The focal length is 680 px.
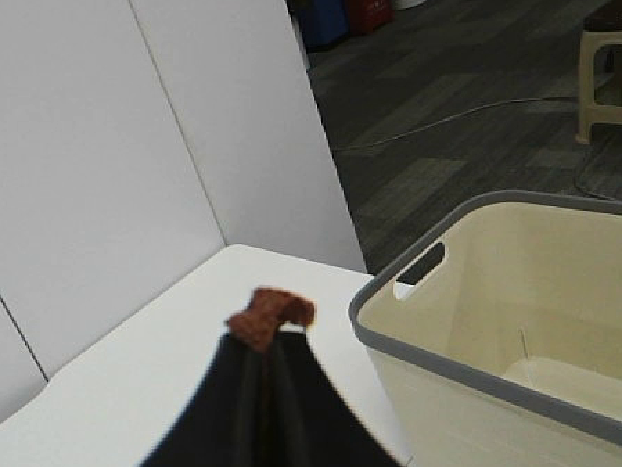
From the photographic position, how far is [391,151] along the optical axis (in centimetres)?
326.4

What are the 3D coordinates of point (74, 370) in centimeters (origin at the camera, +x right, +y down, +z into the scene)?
(-37.4, 21.6, 107.0)

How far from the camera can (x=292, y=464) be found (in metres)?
0.080

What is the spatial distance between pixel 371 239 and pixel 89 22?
171.2 cm

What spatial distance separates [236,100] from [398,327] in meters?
0.735

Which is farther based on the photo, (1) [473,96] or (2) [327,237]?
(1) [473,96]

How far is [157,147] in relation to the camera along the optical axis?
1173 millimetres

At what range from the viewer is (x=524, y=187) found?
2637 mm

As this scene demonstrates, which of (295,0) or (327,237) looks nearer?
(327,237)

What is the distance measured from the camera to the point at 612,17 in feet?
8.469

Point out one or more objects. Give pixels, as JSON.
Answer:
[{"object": "towel", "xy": [272, 309]}]

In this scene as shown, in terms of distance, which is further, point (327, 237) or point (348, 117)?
point (348, 117)

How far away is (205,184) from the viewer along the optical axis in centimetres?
126.1

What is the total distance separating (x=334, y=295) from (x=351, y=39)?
449.6 centimetres

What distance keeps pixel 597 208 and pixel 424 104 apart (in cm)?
305.2

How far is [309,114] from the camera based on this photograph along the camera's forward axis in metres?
1.466

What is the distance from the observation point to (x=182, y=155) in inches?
47.75

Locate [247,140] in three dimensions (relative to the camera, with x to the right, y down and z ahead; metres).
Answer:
(-0.125, -0.183, 1.332)
